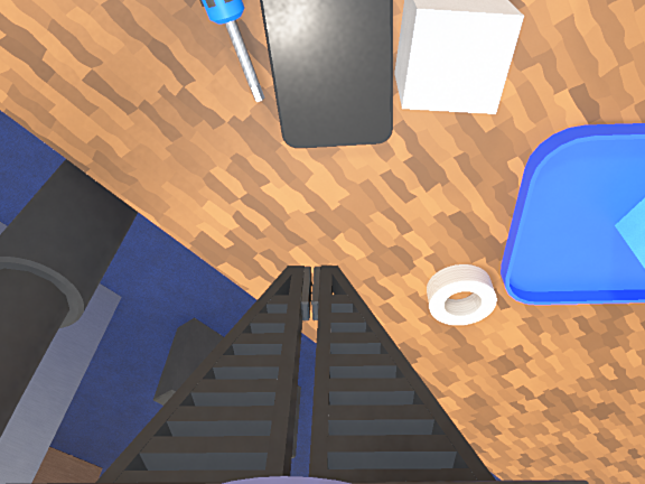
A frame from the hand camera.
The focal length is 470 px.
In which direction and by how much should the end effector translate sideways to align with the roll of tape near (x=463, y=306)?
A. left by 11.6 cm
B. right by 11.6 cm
B.
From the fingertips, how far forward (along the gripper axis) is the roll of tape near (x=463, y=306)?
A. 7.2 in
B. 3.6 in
A.
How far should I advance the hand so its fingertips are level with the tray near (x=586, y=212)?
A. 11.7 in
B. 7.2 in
B.
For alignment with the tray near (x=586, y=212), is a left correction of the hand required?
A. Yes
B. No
B.
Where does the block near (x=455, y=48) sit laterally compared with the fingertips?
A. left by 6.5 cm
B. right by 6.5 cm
B.
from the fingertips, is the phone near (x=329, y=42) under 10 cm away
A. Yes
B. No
B.
